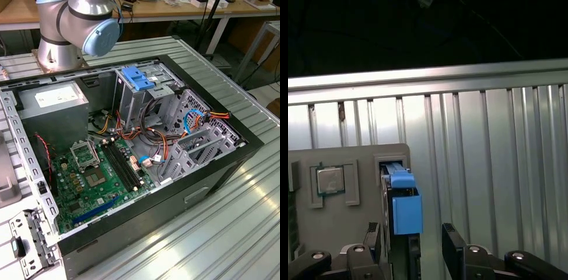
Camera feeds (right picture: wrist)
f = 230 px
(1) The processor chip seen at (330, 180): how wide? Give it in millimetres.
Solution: approx. 34 millimetres
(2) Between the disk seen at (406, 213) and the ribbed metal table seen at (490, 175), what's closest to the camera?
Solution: the disk
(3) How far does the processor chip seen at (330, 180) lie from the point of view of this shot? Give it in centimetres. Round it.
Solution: approx. 30 centimetres
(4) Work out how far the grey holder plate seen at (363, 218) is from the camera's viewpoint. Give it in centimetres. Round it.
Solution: approx. 31 centimetres
